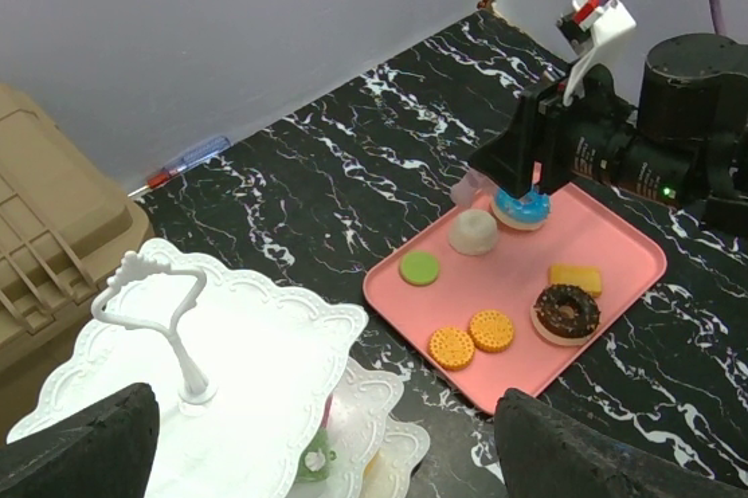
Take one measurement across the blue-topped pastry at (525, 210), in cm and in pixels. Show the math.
Actual span ~ 6.5 cm
Edge pixels: (492, 207), (548, 212)
Apparent span = sqrt((548 - 492)**2 + (212 - 207)**2) = 56 px
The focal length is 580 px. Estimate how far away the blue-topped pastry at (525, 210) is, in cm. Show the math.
Depth = focal length * actual span / apparent span = 580 * 6.5 / 56 = 67.3 cm
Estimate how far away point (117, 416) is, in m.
0.121
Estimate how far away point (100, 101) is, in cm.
63.2
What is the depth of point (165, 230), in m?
0.694
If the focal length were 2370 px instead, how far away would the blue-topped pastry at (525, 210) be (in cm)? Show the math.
Depth = focal length * actual span / apparent span = 2370 * 6.5 / 56 = 275.1 cm
